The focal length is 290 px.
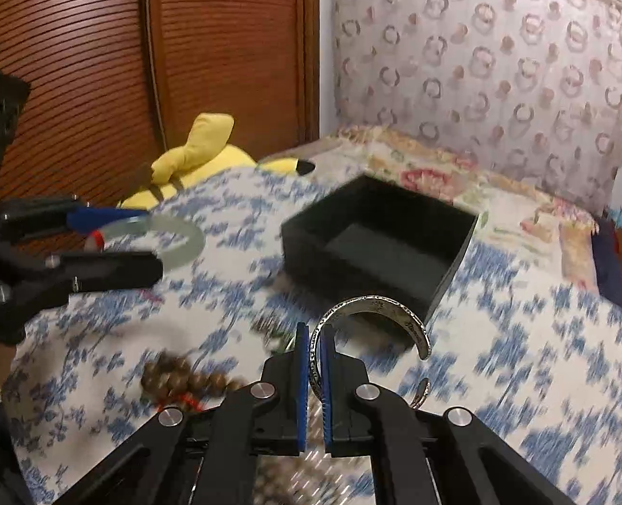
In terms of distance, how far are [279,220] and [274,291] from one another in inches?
4.37

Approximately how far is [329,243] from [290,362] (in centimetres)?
21.0

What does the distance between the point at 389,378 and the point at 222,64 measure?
3.456 ft

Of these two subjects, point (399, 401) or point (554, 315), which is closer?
point (399, 401)

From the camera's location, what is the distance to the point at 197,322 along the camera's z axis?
8.90 inches

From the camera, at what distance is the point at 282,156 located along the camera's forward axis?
1.098 metres

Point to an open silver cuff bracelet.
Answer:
(392, 313)

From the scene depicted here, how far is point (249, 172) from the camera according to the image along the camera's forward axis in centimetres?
45.0

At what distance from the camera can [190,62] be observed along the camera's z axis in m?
0.737

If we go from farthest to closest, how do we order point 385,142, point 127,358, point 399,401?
1. point 385,142
2. point 127,358
3. point 399,401

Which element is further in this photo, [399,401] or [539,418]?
[539,418]

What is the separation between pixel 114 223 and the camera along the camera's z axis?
0.521ft

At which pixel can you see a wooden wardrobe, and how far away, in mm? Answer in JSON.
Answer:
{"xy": [101, 82], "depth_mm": 562}

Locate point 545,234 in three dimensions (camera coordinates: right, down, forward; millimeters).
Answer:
(815, -71, 787)

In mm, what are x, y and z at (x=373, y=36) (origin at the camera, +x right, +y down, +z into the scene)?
(439, -1554, 1662)

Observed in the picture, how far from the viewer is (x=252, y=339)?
214mm

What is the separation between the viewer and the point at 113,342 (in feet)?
0.676

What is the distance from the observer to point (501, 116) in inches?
58.12

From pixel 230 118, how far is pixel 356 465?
0.739m
